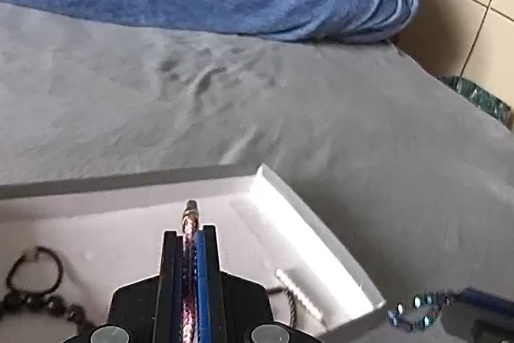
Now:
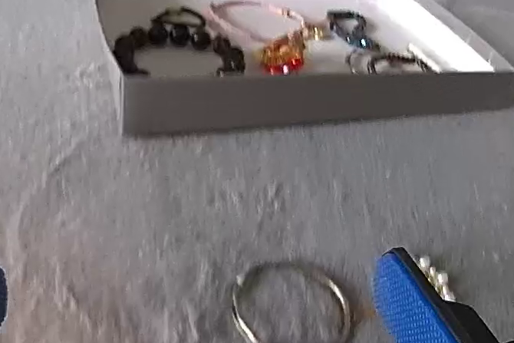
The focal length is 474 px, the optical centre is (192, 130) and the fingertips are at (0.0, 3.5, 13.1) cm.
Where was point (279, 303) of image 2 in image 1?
out of view
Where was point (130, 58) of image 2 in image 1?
out of view
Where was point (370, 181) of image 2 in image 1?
out of view
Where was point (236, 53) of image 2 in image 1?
[90, 329]
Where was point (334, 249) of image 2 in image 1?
out of view
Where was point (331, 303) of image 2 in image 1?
out of view
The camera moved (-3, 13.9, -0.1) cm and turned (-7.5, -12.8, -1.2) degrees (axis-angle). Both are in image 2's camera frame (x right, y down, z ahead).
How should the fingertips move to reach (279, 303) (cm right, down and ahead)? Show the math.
In image 1: out of view, so can't triangulate
Estimated depth ≈ 17.7 cm
Right of the camera ≈ 3.5 cm
Down from the camera ≈ 6.9 cm
Offset = (right, down, depth) − fingertips = (3.5, 6.9, 17.7) − (0.0, 3.5, 13.1) = (3.5, 3.4, 4.6) cm
Between the fingers? no
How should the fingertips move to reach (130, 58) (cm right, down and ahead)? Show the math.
In image 1: out of view, so can't triangulate
Estimated depth ≈ 28.8 cm
Right of the camera = (x − centre x) × depth / focal length = (130 − 192) × 28.8 / 474 = -3.8 cm
Down from the camera = (y − centre y) × depth / focal length = (58 − 130) × 28.8 / 474 = -4.4 cm
Offset = (right, down, depth) − fingertips = (-3.8, -4.4, 28.8) − (0.0, 3.5, 13.1) = (-3.8, -7.9, 15.7) cm
Between the fingers? no
